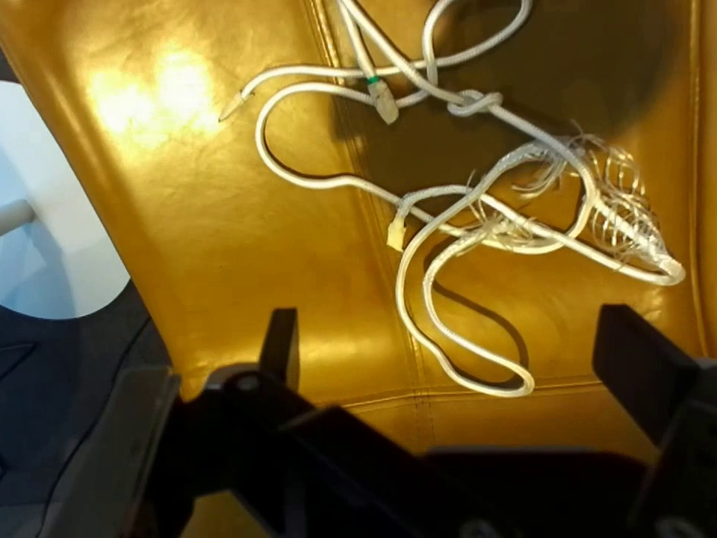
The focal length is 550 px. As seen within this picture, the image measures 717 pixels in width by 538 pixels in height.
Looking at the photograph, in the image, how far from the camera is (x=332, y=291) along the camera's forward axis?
17.20 inches

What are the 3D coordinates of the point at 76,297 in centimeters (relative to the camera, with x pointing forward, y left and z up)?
(137.2, 71.1, -7.3)

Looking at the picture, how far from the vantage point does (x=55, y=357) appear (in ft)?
4.82

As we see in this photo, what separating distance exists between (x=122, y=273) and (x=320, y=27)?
1116 millimetres

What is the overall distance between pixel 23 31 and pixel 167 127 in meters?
0.12

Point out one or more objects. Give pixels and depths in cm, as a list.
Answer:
- tan leather worktop [226,202]: 41.8 cm

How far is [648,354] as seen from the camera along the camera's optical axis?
0.13 meters

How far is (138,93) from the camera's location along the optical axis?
1.290 ft

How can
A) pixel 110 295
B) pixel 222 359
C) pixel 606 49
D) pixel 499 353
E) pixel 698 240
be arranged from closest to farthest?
pixel 606 49
pixel 698 240
pixel 499 353
pixel 222 359
pixel 110 295

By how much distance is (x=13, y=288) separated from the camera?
1.40 m

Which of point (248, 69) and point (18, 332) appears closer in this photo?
point (248, 69)

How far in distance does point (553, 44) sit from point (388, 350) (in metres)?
0.25

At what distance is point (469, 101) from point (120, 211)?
0.915 feet

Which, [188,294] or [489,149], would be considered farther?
[188,294]

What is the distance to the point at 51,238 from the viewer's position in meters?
1.31

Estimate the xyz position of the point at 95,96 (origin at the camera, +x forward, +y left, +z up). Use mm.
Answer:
(398, 193, 126)

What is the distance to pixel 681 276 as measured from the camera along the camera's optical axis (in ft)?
1.24

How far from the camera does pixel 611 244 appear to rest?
38.1cm
